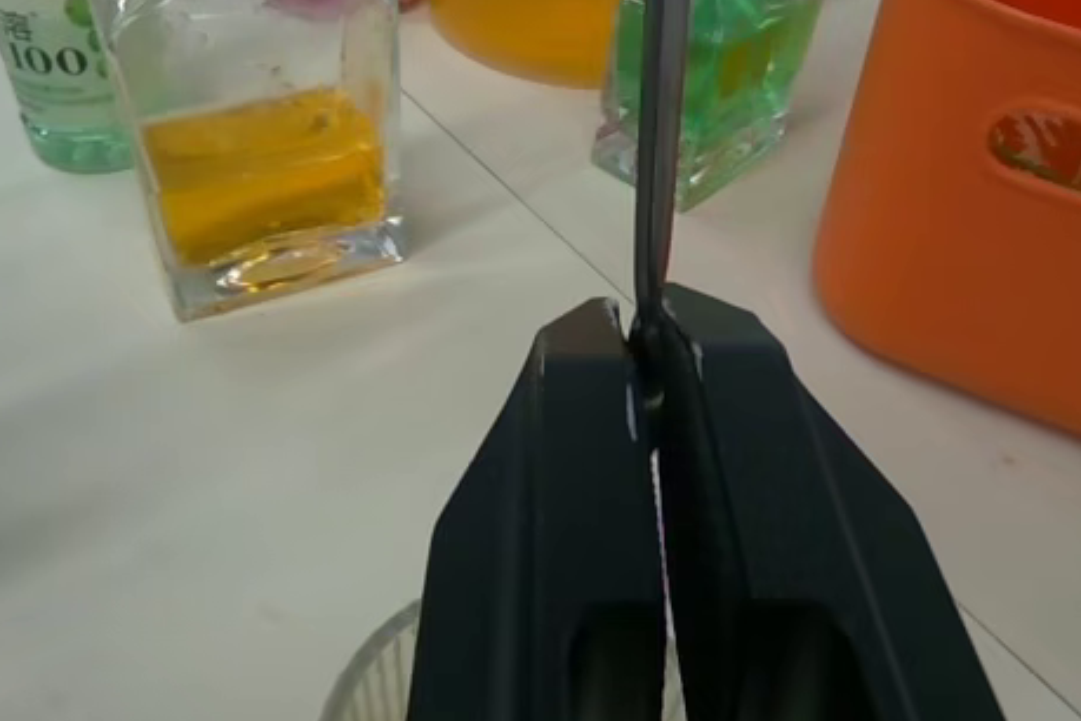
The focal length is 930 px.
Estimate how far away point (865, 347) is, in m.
0.36
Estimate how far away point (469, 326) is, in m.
0.35
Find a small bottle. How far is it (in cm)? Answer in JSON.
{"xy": [248, 34], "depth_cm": 29.6}
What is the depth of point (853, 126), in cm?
32.7
